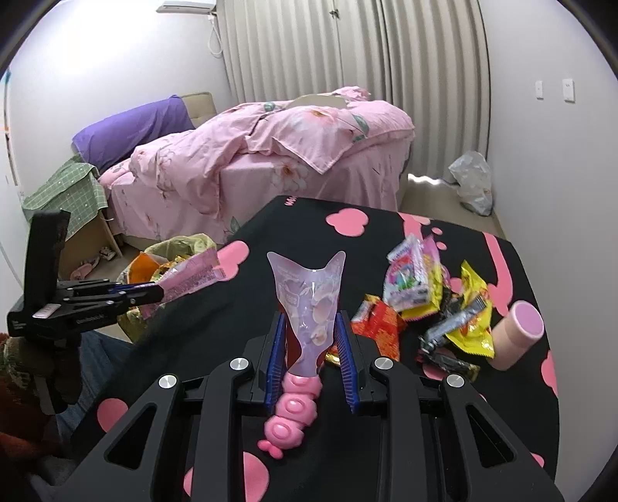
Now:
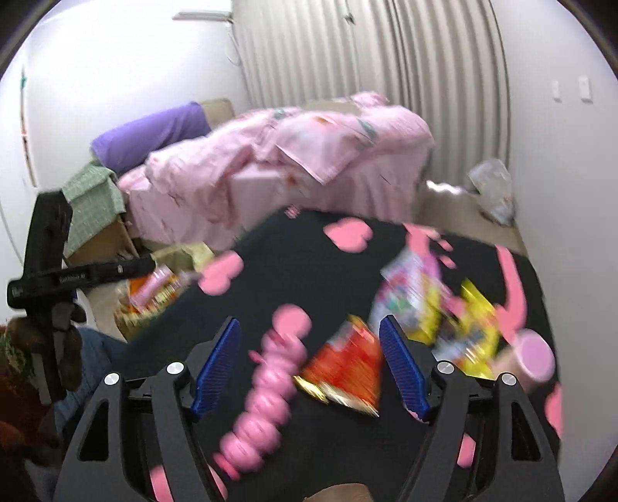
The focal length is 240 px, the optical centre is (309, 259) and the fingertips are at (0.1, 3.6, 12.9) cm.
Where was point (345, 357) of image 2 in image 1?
[369, 330]
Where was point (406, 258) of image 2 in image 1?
[409, 241]
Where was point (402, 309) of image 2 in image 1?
[411, 287]
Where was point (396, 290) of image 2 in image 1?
[403, 270]
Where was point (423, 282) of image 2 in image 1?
[427, 262]
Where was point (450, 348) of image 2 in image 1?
[456, 318]
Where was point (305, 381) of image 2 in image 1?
[333, 356]
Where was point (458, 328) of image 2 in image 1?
[460, 301]
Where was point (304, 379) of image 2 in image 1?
[333, 353]
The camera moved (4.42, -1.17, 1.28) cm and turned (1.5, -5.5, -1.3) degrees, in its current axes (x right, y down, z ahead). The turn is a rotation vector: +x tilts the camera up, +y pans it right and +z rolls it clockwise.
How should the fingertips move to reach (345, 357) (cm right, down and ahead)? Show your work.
Same point in image 1: (369, 330)
Lens distortion: small
Without the rotation = (369, 330) rotated by (-1.5, 5.5, 1.3) degrees = (393, 341)
Disparity in x = 393 - 345 = 48 px
Pixels from centre = 393 - 309 = 84 px
Depth = (focal length * move right - pixels from centre * move ahead) / disparity = (240 * 4.42 - 84 * 1.28) / 48 = (1060.8 - 107.52) / 48 = 953.28 / 48 = 19.9 cm
Right of the camera ~ 3.1 cm
Down from the camera ~ 8.6 cm
From the fingertips = (right, down, depth) - fingertips = (3.1, 8.6, 19.9) - (0.1, 3.6, 12.9) = (3.0, 5.0, 7.0) cm
Between the fingers? no
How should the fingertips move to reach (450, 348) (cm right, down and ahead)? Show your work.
Same point in image 1: (456, 318)
Lens distortion: too large to triangulate
Depth ~ 18.0 cm
Right of the camera ~ 12.8 cm
Down from the camera ~ 8.1 cm
From the fingertips = (right, down, depth) - fingertips = (12.8, 8.1, 18.0) - (0.1, 3.6, 12.9) = (12.7, 4.5, 5.1) cm
Between the fingers? no
